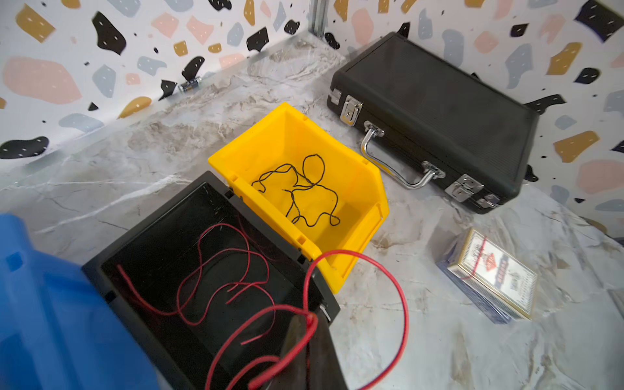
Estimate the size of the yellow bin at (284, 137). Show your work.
Actual size ≈ 18.8 cm
Edges: (245, 132), (372, 237)
Apparent size = √((372 − 245)² + (237 − 132)²) = 165 px
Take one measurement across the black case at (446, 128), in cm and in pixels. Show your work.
Actual size ≈ 29.4 cm
Edges: (340, 68), (525, 173)
Apparent size = √((525 − 340)² + (173 − 68)²) = 213 px
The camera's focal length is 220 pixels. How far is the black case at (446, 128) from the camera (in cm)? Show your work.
Depth = focal length × actual size / apparent size = 220 × 29.4 / 213 = 30.4 cm
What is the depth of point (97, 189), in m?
0.27
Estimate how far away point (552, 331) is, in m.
0.27
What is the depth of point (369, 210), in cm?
26.1
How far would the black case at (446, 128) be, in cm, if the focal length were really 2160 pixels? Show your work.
Depth = focal length × actual size / apparent size = 2160 × 29.4 / 213 = 298.1 cm
